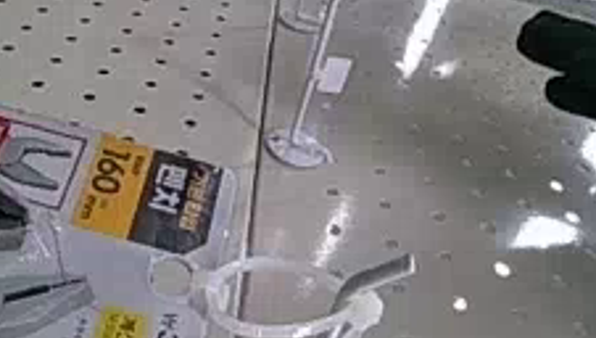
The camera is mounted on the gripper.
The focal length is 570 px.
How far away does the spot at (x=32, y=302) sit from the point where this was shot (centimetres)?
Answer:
about 11.7 centimetres
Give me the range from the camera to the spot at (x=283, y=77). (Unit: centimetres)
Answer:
about 38.4 centimetres
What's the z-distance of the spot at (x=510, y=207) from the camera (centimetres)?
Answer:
about 34.0 centimetres
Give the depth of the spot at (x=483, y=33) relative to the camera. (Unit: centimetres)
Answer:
about 55.7 centimetres
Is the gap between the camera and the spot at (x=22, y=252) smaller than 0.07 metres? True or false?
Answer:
false
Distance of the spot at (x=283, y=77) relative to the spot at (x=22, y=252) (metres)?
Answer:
about 0.278 metres
